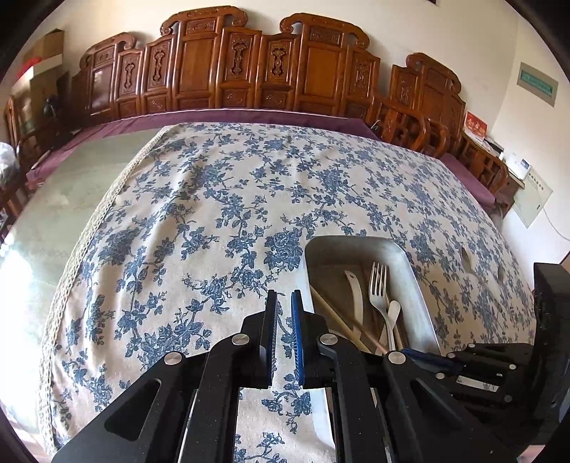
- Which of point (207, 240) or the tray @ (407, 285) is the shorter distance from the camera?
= tray @ (407, 285)
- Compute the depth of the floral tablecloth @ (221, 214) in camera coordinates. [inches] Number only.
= 12.0
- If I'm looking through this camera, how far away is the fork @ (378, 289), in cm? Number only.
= 22.9
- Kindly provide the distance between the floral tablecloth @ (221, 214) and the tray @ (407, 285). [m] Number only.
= 0.260
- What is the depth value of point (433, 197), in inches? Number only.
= 17.4
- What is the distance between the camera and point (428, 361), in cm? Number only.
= 12.8
